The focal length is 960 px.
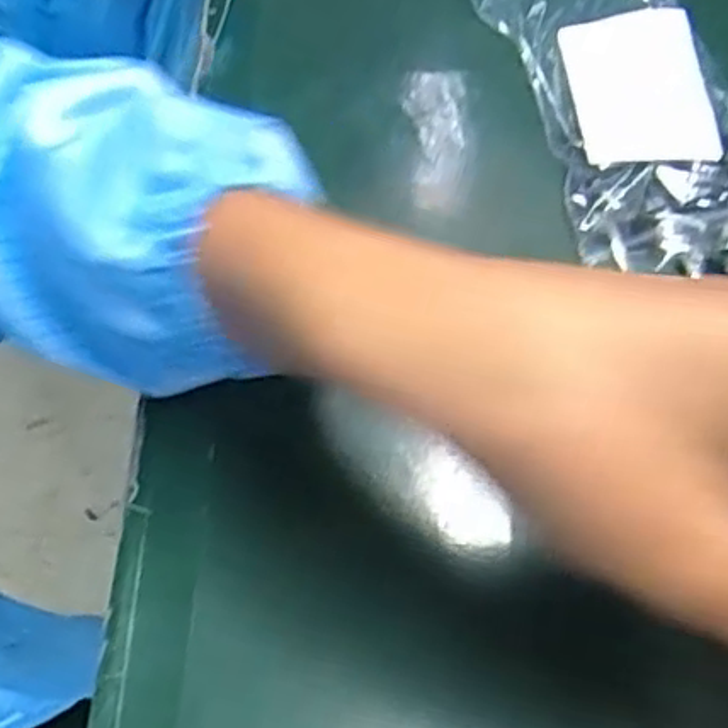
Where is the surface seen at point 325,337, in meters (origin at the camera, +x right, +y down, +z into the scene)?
(-0.008, -0.006, 0.203)

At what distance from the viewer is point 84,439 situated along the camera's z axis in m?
1.208

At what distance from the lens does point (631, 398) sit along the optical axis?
0.562 ft

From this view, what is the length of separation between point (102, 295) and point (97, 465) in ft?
3.266

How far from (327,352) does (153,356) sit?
3.25 inches

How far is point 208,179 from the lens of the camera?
0.240 metres

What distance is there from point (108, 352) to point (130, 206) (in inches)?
1.99

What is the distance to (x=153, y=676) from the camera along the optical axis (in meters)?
0.250

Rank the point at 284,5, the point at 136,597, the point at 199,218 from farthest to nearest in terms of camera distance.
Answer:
1. the point at 284,5
2. the point at 136,597
3. the point at 199,218

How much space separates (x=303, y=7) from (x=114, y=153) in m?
0.573

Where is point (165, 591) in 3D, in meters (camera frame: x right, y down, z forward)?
(-0.053, 0.061, 0.264)

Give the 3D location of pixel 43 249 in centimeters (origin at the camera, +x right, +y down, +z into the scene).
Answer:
(-8.3, -3.0, 25.1)

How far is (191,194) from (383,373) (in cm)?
7.6

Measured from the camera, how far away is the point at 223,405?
0.295m

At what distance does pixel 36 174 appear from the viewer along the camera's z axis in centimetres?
24.7

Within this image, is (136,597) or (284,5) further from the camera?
(284,5)

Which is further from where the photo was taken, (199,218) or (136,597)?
(136,597)

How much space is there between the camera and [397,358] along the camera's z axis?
7.65 inches

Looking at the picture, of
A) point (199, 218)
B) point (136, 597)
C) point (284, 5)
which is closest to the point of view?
point (199, 218)

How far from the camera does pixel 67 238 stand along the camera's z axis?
24.4 centimetres

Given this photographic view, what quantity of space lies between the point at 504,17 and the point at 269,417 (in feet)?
0.637

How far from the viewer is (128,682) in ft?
0.817
